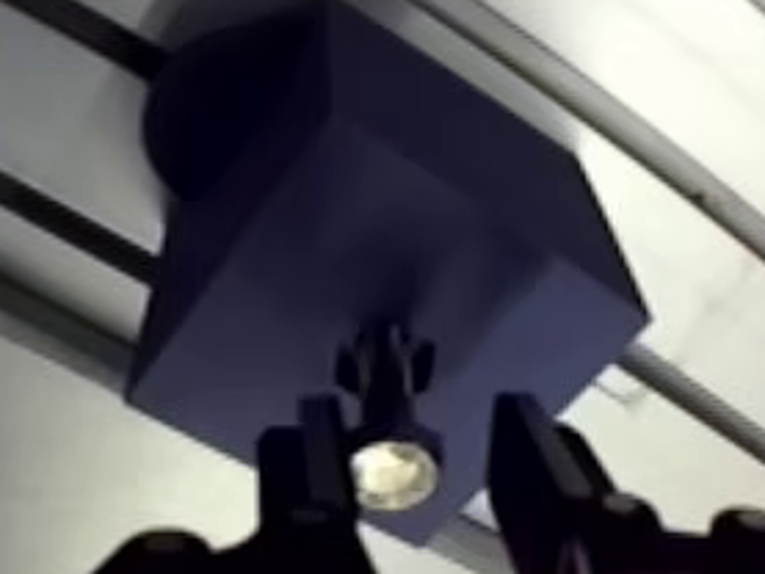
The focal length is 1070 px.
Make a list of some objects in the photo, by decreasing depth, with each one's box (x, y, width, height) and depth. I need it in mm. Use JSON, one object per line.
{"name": "black plastic part", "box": [337, 323, 110, 146], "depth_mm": 186}
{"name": "dark blue box", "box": [130, 0, 519, 541], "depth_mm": 178}

